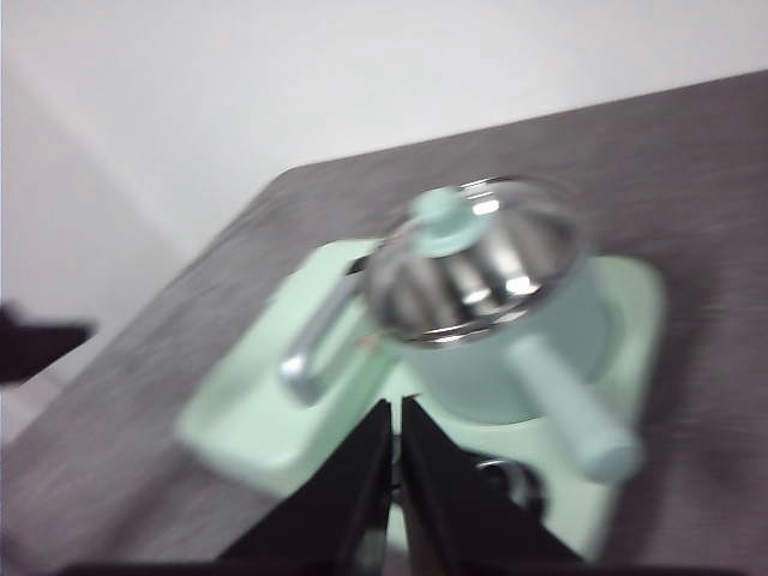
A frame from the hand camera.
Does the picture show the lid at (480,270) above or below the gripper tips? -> Above
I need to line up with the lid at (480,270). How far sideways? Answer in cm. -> 5.5 cm to the right
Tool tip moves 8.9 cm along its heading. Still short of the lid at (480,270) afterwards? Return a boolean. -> True
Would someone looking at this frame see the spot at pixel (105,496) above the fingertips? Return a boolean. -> False
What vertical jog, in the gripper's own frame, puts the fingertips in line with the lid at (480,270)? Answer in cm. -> 4.4 cm down
